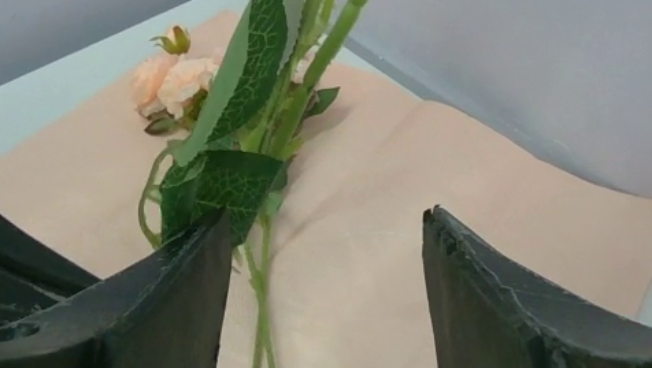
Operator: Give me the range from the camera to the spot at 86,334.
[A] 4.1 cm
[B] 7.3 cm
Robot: [B] 7.3 cm
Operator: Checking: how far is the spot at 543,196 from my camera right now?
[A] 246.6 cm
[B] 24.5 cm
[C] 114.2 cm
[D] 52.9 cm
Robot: [D] 52.9 cm
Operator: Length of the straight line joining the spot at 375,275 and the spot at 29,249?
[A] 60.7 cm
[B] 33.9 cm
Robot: [B] 33.9 cm
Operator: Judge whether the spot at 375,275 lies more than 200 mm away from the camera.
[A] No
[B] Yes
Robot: [B] Yes
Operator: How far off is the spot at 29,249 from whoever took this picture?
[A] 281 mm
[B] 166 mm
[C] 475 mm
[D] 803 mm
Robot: [B] 166 mm
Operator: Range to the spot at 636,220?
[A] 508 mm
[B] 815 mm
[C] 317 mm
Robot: [A] 508 mm
